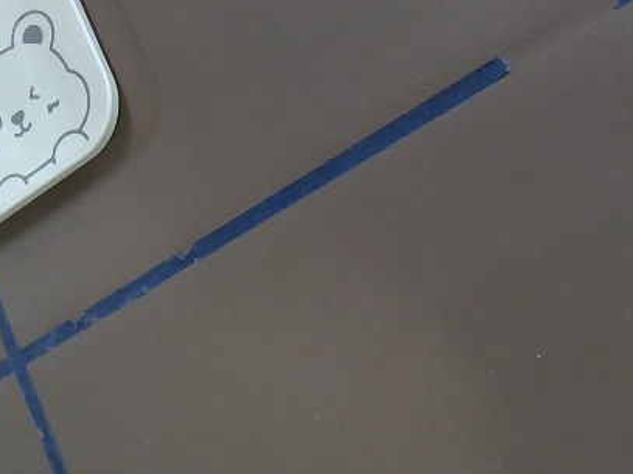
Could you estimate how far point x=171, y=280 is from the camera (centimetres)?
39.4 centimetres.
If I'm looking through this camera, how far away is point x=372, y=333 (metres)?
Somewhere near 0.348 metres.
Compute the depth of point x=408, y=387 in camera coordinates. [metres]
It's 0.340 metres away.
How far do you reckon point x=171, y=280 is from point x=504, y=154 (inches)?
Approximately 7.4 inches.
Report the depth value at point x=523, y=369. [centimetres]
It's 31.9 centimetres away.
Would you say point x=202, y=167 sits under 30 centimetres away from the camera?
No
